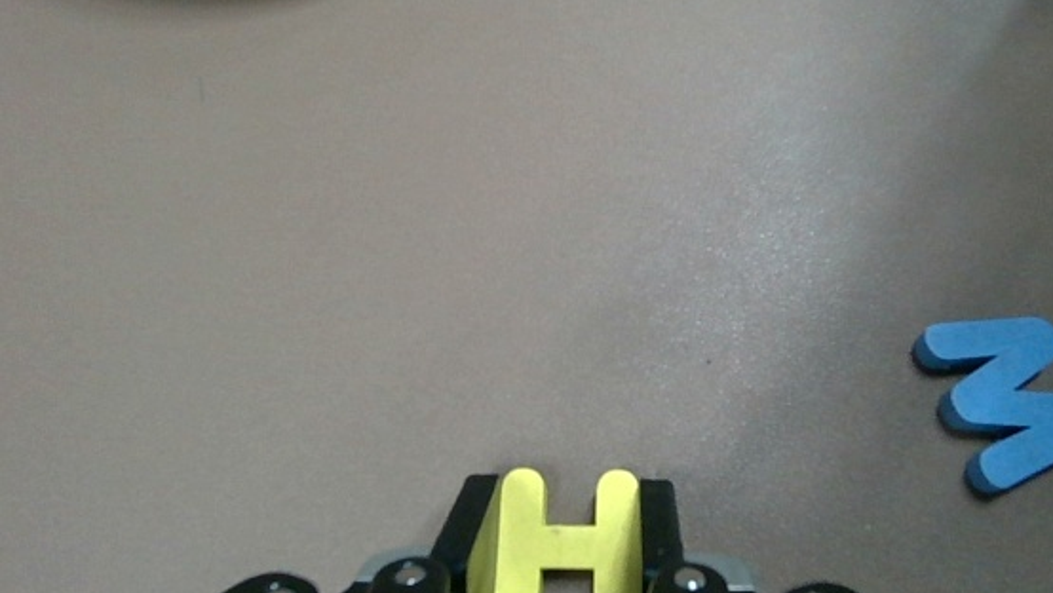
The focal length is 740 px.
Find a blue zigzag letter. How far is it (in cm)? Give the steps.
Pixel: (1046, 428)
Endpoints: (979, 322), (1044, 470)
Apparent size = sqrt((1044 - 979)^2 + (470 - 322)^2) = 162 px
Actual size: about 3.5 cm
Distance from the camera = focal length * actual size / apparent size = 740 * 3.5 / 162 = 16.0 cm
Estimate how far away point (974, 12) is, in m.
0.219
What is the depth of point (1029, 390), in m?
0.172
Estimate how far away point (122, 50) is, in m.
0.211
